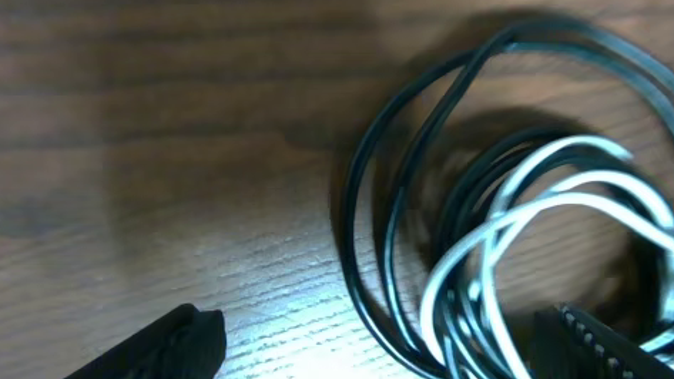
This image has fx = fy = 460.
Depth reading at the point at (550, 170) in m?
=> 0.132m.
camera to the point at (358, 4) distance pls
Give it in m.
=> 0.135m.
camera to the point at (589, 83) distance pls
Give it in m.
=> 0.148m.
